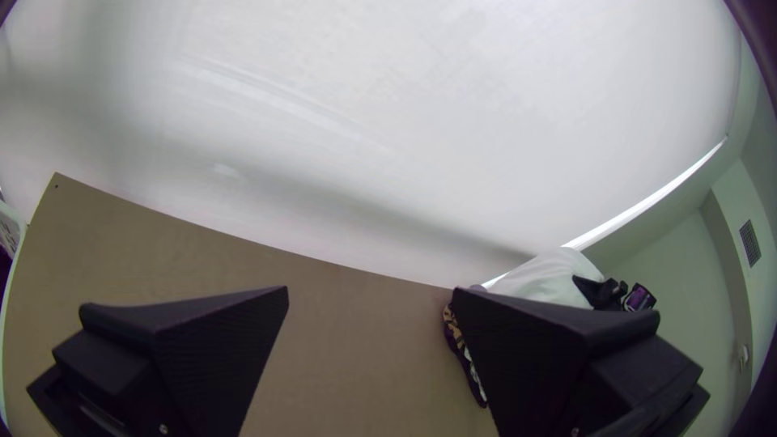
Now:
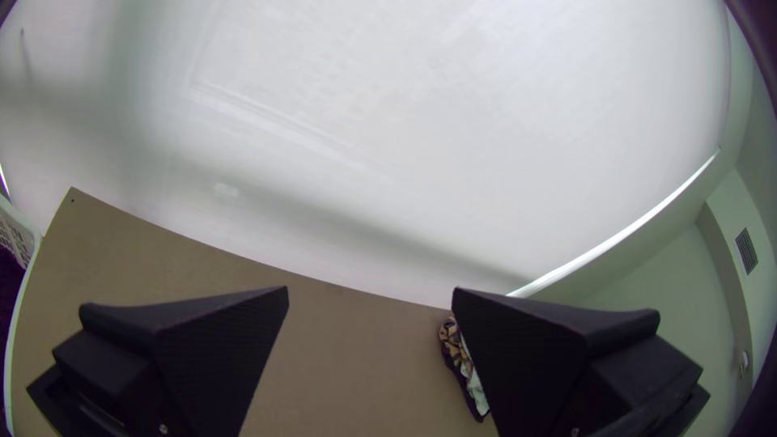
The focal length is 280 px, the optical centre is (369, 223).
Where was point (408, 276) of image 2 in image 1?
[409, 254]
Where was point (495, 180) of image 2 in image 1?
[501, 152]
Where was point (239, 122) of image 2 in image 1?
[224, 92]
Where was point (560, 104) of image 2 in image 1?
[570, 74]
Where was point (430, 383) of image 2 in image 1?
[433, 367]
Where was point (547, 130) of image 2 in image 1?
[556, 101]
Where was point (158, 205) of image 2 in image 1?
[145, 186]
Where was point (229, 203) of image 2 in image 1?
[218, 180]
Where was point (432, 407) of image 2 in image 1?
[435, 392]
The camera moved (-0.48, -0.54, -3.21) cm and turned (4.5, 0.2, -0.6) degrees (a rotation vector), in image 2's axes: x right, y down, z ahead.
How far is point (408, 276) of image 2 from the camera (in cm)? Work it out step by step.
Match in image 1: (409, 254)
Lens distortion: small
Without the rotation = (409, 254) rotated by (-4.5, -0.2, 0.6) degrees = (408, 277)
Disparity in y = 277 − 276 = 1 px, too small to triangulate
Depth ≈ 73.4 cm
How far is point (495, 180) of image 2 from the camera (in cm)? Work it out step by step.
Match in image 1: (501, 152)
Lens distortion: too large to triangulate
Depth ≈ 47.8 cm
